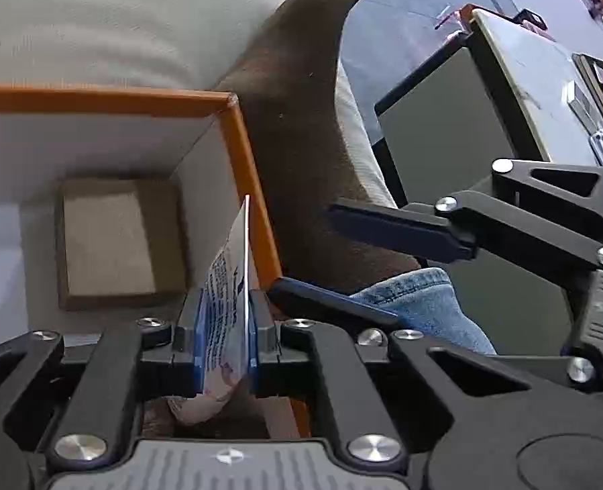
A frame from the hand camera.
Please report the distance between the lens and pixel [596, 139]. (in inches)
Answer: Approximately 26.7 in.
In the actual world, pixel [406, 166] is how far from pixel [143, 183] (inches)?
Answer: Approximately 25.6 in.
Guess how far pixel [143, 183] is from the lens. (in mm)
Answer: Approximately 219 mm.
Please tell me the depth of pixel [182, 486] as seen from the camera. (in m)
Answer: Approximately 0.055 m.
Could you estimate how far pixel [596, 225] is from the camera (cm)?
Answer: Approximately 15.7 cm.
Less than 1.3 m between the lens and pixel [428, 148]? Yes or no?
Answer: Yes.
